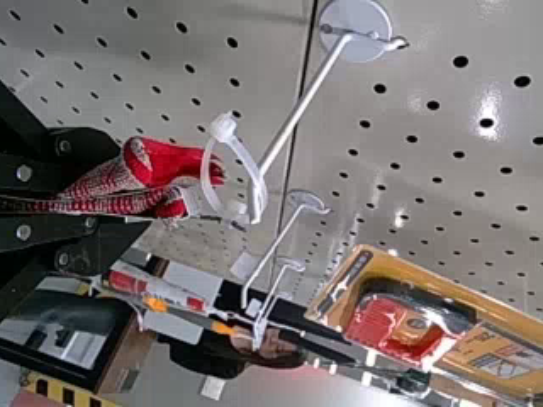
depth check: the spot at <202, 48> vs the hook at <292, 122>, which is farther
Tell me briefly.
It would be the spot at <202, 48>.

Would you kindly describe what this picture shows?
A dark gripper with fabric-covered fingertips reaches towards a hook on a perforated panel, with more hooks, a packaged item and some clutter nearby.

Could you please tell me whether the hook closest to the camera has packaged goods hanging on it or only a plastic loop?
It has only a plastic loop at its tip, with no packaged goods on it.

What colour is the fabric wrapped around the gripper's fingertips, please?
Red and white

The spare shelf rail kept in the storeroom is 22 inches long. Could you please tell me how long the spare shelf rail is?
22 inches

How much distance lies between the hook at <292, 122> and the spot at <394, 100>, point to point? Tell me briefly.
That's roughly 77 mm.

